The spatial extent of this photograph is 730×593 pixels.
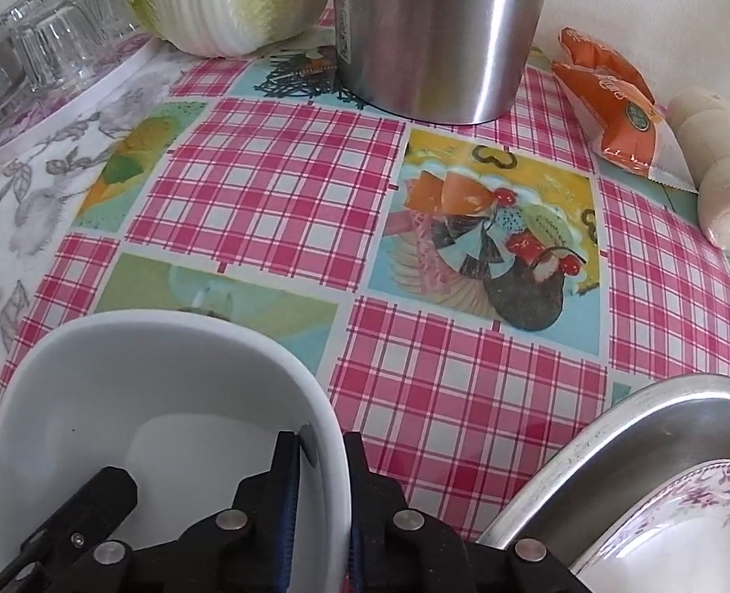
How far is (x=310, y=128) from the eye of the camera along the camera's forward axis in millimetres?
215

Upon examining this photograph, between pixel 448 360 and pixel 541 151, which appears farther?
pixel 541 151

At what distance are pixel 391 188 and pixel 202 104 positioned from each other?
146 mm

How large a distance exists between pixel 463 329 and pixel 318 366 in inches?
2.44

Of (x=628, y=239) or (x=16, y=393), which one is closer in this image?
(x=16, y=393)

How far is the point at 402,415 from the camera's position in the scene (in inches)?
5.79

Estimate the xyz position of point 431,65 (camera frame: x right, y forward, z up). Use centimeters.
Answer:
(4.1, 19.3, 12.9)

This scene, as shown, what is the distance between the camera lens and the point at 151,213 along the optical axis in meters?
0.184

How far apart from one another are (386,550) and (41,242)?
24.1 centimetres

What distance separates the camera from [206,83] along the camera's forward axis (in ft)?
0.791

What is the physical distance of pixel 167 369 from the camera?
0.356 ft

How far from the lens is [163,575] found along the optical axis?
5.3 cm

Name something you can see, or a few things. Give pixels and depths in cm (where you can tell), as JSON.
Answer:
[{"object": "floral plate", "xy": [696, 524]}, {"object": "white bowl", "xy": [152, 420], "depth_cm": 13.4}]

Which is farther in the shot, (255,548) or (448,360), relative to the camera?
(448,360)

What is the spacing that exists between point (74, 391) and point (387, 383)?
0.115 meters

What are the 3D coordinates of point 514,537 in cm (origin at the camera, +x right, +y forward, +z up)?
(3.9, 8.1, -5.8)

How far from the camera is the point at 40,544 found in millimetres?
67

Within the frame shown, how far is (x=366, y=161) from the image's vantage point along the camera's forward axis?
203 mm
